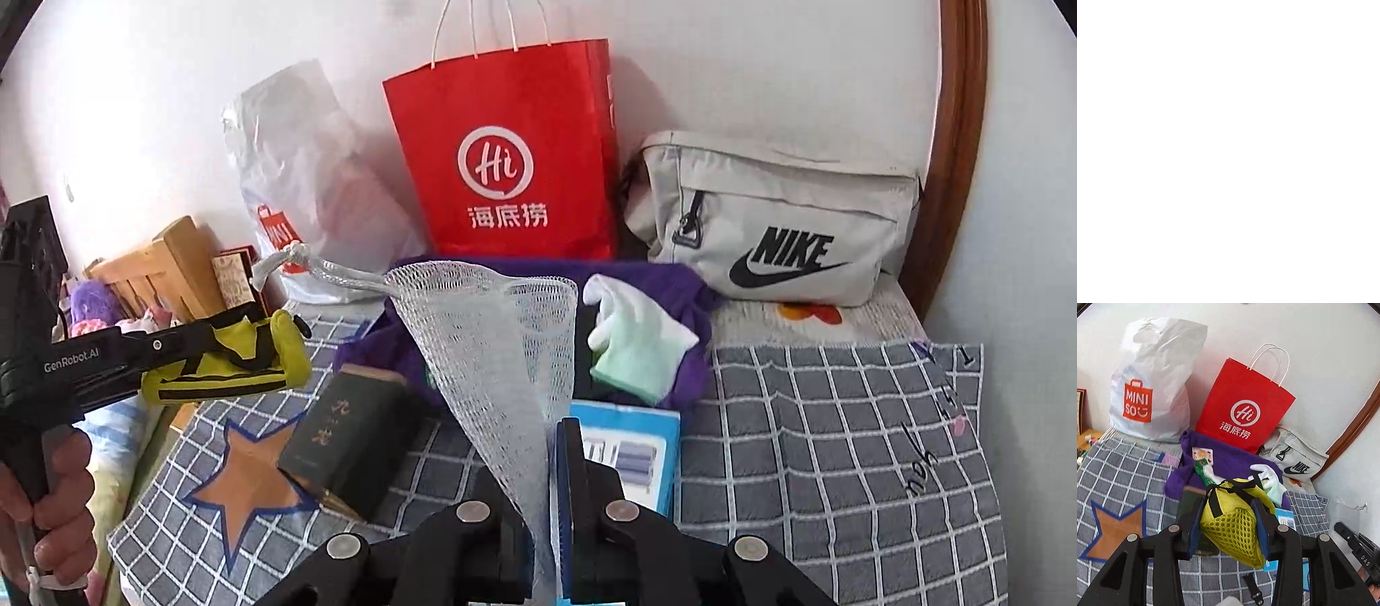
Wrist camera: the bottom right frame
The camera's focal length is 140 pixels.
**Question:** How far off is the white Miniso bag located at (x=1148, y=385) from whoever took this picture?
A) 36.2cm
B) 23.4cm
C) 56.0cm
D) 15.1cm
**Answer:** B

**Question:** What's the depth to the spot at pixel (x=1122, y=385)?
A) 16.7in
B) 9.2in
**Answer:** B

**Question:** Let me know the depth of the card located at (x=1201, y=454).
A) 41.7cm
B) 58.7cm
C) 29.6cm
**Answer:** A

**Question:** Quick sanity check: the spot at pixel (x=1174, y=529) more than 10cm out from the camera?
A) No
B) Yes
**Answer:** A

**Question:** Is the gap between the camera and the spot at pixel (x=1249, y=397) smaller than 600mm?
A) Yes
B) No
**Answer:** A

